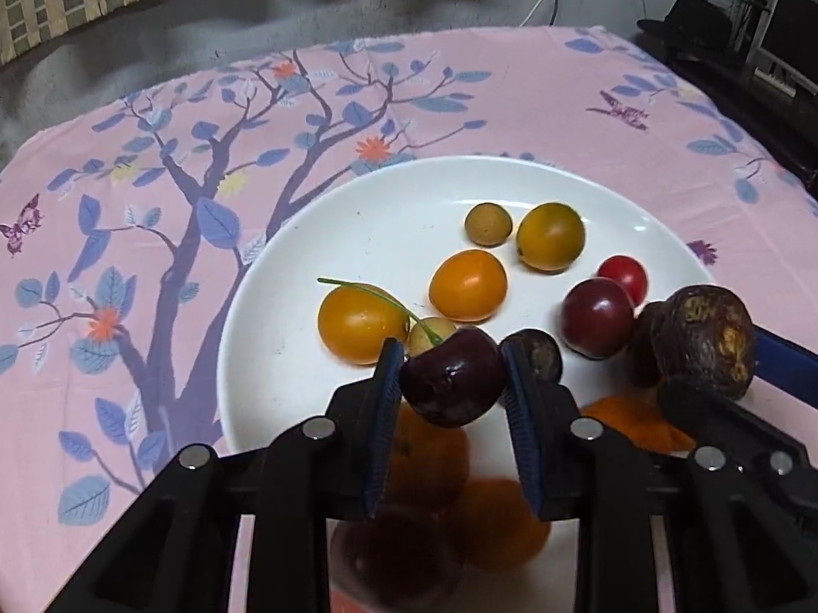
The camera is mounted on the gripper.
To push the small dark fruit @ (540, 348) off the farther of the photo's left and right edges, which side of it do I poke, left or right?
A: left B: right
B
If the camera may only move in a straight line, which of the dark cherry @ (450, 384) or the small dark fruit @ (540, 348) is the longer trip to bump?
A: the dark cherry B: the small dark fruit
B
